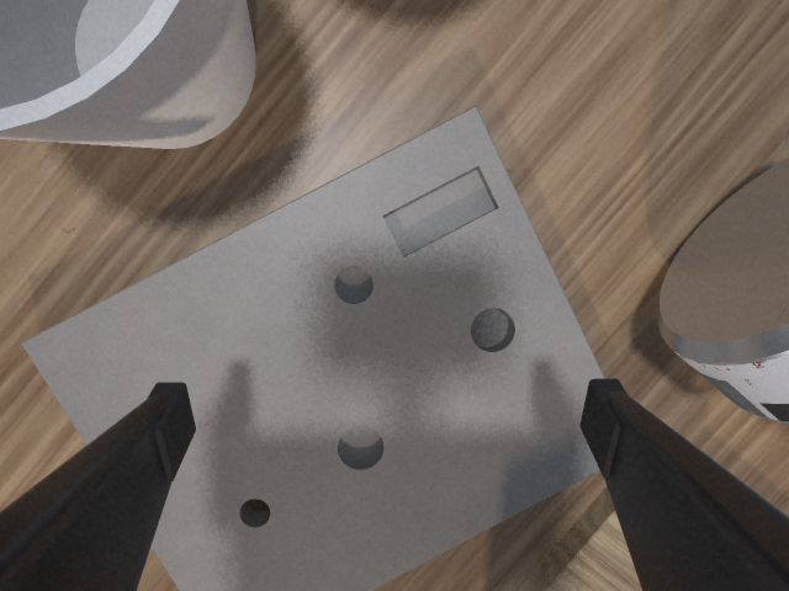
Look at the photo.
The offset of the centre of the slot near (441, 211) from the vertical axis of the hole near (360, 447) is 3.3 inches.
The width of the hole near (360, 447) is 0.6 inches.
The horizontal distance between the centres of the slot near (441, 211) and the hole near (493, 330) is 1.7 inches.
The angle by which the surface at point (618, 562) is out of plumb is 90°.
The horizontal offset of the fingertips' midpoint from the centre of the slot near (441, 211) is 2.0 inches.
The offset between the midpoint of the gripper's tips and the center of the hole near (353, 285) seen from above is 0.9 inches.
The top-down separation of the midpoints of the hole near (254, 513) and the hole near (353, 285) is 3.4 inches.
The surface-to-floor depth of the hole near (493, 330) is 0.3 inches.
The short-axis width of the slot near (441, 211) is 0.6 inches.
